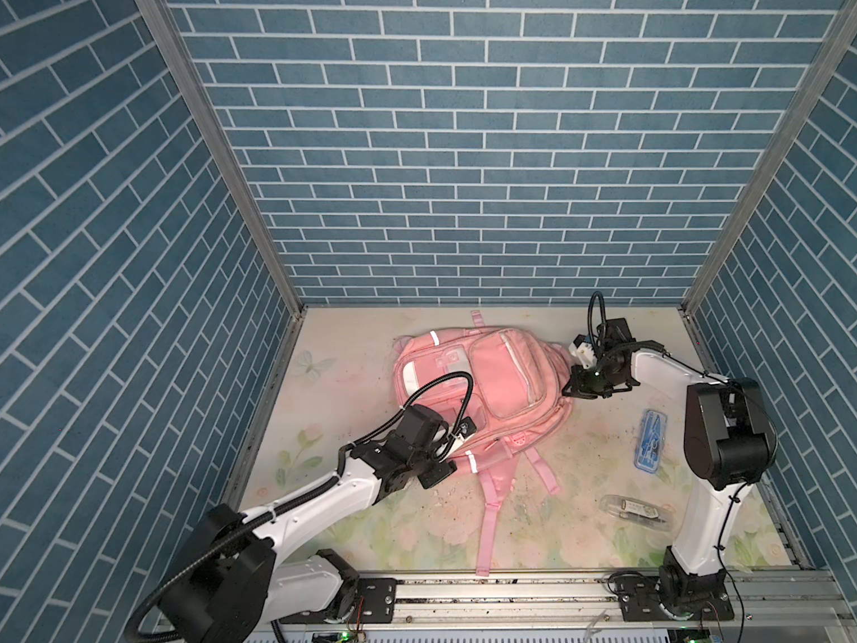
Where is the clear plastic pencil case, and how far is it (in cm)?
(656, 516), 83.7 cm
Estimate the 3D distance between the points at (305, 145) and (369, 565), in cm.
88.2
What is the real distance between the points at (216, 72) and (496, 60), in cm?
54.1
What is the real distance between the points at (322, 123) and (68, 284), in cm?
53.7
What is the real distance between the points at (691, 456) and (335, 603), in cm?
58.3
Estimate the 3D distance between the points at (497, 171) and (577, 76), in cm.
24.2
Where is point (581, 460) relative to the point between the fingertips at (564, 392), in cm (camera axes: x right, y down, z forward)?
2.6, 14.7, -5.7
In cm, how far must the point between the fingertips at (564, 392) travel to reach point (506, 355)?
16.5
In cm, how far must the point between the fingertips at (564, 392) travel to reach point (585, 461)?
16.5
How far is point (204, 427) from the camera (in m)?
0.848
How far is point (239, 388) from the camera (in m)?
0.988
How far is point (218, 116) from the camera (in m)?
0.855
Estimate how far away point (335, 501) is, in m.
0.524
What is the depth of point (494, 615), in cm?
74.6
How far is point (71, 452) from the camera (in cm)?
57.0
